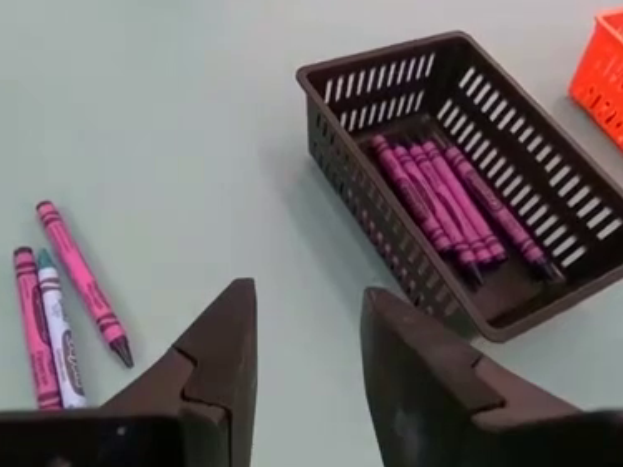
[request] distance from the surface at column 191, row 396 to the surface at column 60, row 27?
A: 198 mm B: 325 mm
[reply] B
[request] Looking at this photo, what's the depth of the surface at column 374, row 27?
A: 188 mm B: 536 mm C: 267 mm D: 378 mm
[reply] D
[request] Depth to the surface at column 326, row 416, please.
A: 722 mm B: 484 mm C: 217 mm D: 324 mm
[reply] C
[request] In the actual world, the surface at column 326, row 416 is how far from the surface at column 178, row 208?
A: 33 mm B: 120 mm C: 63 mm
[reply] B
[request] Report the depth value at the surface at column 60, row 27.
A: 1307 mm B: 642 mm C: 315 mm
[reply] C
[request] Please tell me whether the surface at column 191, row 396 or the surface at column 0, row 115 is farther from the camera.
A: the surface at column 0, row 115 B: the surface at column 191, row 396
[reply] A
